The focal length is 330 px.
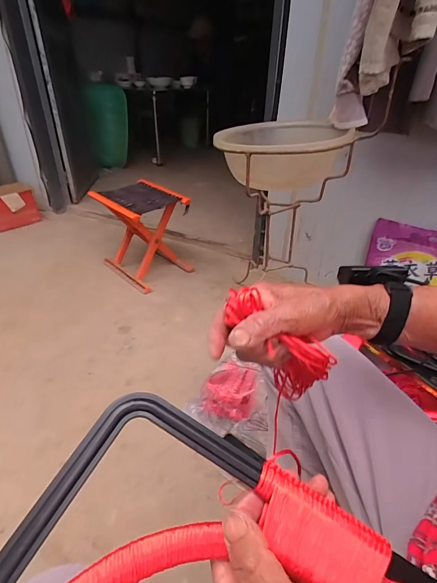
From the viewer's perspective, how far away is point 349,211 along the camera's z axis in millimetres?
1012

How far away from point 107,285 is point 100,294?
7.0cm

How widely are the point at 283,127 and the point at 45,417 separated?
103.0 centimetres

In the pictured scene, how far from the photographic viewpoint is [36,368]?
987 mm

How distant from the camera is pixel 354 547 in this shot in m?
0.219

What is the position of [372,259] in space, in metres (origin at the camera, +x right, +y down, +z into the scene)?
(0.521, -0.109, 1.131)

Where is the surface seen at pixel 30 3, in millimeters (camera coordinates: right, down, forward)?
(-907, -1392, 1612)

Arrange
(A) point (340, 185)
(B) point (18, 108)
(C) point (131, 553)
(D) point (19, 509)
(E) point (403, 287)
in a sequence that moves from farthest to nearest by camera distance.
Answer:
(B) point (18, 108) → (A) point (340, 185) → (D) point (19, 509) → (E) point (403, 287) → (C) point (131, 553)

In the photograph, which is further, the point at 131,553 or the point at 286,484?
the point at 286,484

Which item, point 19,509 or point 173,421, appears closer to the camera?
point 173,421

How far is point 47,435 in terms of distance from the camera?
812mm

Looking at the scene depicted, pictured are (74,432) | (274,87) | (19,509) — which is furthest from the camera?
(274,87)

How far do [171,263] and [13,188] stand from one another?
1.078m

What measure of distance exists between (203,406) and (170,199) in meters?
0.798

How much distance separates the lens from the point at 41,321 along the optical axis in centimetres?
118.0

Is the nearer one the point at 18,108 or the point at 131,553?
the point at 131,553

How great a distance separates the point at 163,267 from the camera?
147.6cm

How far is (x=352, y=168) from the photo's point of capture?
907 millimetres

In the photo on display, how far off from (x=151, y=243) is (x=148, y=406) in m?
1.143

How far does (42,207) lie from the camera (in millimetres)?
2021

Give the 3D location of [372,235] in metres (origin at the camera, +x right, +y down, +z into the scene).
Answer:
(0.515, -0.186, 1.115)

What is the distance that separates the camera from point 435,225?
100.7 centimetres

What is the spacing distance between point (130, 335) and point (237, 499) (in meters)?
0.602
